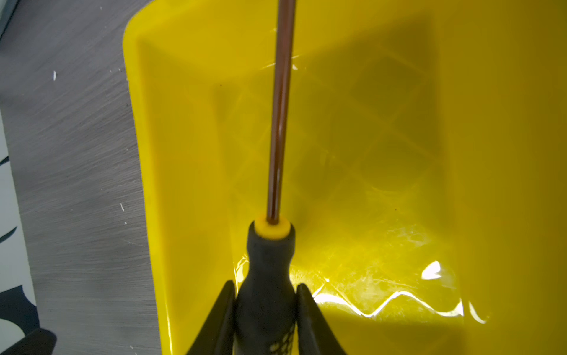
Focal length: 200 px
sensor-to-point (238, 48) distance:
5.1 inches
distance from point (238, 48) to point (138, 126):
3.0 inches
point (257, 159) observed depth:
6.2 inches
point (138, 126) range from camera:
4.4 inches
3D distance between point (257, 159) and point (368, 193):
3.3 inches
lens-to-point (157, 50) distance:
4.6 inches
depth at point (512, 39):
4.0 inches
